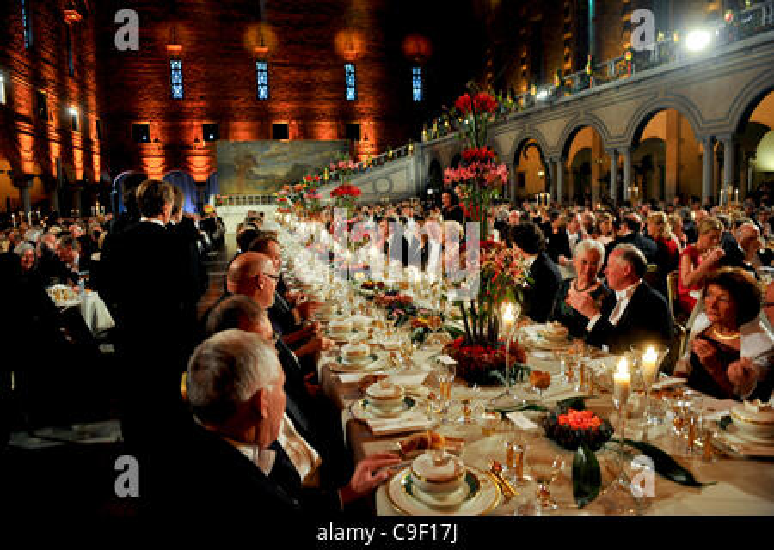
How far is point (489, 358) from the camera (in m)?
2.361
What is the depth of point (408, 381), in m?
2.480
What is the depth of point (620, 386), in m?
1.641
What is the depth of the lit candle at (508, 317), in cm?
220.7
